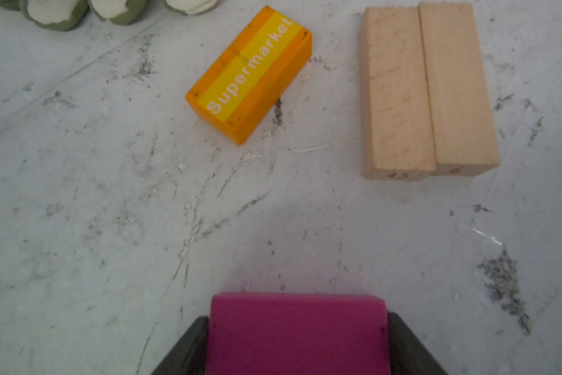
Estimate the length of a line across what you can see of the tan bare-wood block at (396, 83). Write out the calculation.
Actual size ≈ 7.6 cm
Opposite edges: (393, 7), (400, 179)
Apparent size = √((400 - 393)² + (179 - 7)²) = 172 px
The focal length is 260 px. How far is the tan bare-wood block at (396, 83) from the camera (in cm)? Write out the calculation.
Distance = focal length × actual size / apparent size = 260 × 7.6 / 172 = 11.5 cm
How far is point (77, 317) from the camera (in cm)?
10.3
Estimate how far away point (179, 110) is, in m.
0.126
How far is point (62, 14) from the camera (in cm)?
13.2
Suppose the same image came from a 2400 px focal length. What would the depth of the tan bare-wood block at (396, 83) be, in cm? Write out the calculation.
Distance = focal length × actual size / apparent size = 2400 × 7.6 / 172 = 106.0 cm
